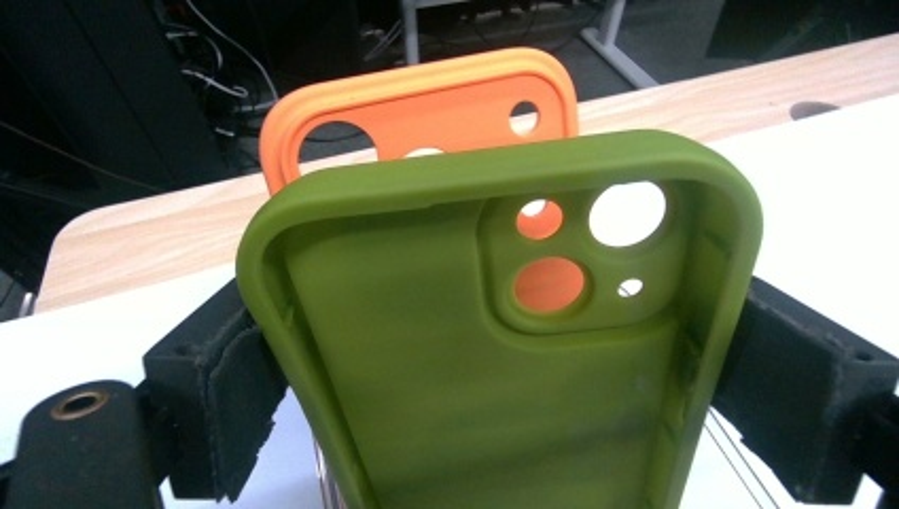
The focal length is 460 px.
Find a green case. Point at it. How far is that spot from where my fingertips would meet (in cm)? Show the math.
Where the fingertips would meet: pixel (491, 280), depth ≈ 11.2 cm
Green case: pixel (490, 399), depth ≈ 8.7 cm
Ahead = object depth − fingertip depth = 8.7 − 11.2 = -2.5 cm
Right of the fingertips ≈ -0.2 cm
Down from the fingertips ≈ 2.1 cm
Straight-line distance = √(ahead² + right² + down²) = √((-2.5)² + (-0.2)² + 2.1²) = 3.3 cm
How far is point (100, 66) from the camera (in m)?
0.89
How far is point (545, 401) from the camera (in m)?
0.09
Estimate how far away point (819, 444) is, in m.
0.06
